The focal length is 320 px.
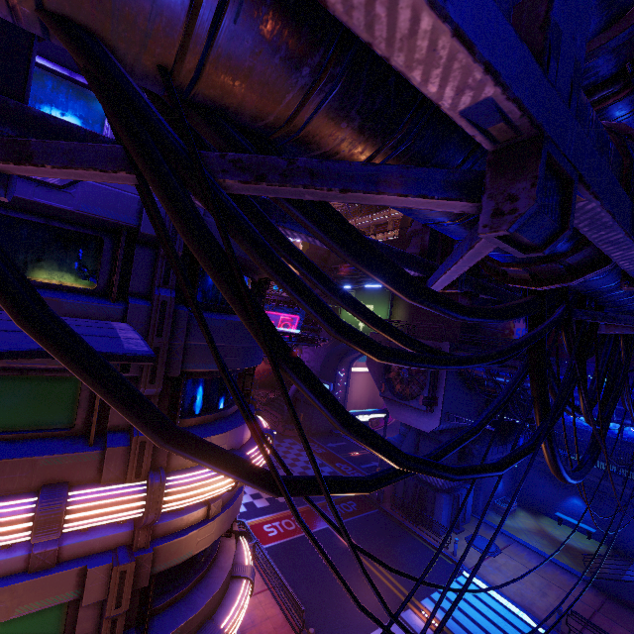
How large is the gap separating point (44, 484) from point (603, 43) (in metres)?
10.6

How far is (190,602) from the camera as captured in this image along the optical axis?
8.46 m

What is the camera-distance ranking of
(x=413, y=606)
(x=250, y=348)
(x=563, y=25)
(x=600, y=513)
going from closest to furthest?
(x=563, y=25)
(x=250, y=348)
(x=413, y=606)
(x=600, y=513)

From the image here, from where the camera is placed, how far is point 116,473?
662 centimetres

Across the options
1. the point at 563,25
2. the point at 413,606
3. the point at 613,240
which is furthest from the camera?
the point at 413,606

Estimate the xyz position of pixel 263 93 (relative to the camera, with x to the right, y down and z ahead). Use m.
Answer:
(-0.23, -0.95, 1.35)

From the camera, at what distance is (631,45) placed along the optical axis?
3613mm

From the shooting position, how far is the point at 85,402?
267 inches

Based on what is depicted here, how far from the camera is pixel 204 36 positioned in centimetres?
113

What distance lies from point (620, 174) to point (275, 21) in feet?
10.2

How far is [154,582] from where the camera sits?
24.4 ft

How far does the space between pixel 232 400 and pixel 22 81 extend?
937cm

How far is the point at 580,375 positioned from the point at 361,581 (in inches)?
735

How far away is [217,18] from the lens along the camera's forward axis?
1.08m

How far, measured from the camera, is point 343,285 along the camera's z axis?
36.4 metres

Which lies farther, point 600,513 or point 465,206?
point 600,513

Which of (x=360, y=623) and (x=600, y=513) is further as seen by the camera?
(x=600, y=513)

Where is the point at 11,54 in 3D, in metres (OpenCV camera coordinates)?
(-1.67, -1.43, 1.73)

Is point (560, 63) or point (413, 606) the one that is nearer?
point (560, 63)

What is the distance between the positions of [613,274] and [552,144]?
361 centimetres

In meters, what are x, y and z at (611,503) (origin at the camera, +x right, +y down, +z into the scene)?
(21.80, 13.82, 23.45)

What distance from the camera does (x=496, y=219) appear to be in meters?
1.23

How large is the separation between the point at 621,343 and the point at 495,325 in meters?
25.8
